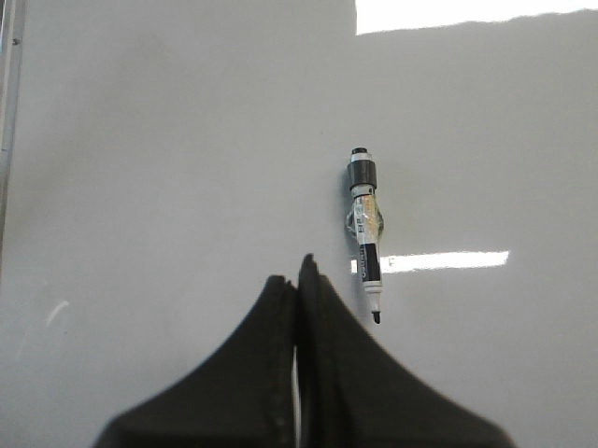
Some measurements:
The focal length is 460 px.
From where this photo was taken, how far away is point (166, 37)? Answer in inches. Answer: 16.7 inches
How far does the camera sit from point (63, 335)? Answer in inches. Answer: 14.8 inches
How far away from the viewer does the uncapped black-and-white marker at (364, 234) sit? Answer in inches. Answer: 14.0 inches
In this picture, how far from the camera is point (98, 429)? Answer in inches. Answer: 14.2 inches
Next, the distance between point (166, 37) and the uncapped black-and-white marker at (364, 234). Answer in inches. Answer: 10.1 inches
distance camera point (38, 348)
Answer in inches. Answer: 14.8 inches
